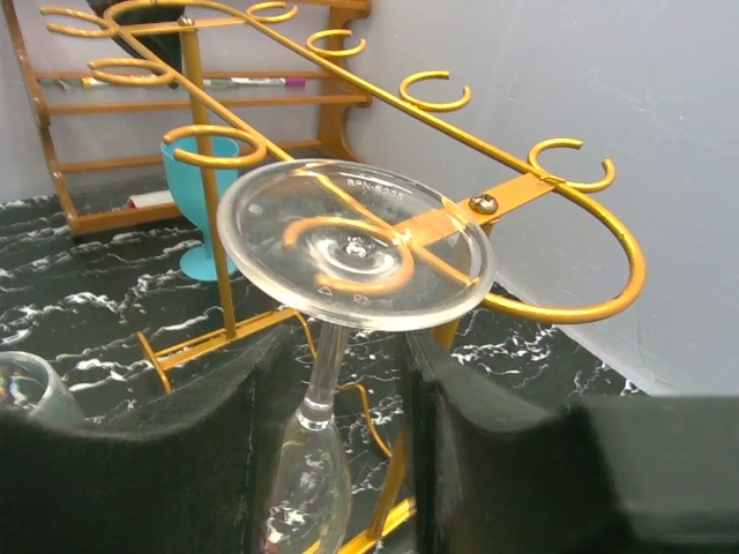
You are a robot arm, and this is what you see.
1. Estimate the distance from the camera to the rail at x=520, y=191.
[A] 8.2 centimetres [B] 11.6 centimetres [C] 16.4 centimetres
C
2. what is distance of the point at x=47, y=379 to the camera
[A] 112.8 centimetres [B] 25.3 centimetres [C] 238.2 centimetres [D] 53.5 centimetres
B
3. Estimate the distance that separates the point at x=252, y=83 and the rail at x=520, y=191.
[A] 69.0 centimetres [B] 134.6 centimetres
A
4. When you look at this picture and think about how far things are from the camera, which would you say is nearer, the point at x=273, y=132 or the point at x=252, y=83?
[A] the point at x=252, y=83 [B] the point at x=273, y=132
A
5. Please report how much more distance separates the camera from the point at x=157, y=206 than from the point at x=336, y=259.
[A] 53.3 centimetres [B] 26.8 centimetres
A
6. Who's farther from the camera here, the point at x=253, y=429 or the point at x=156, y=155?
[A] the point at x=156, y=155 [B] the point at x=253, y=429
A
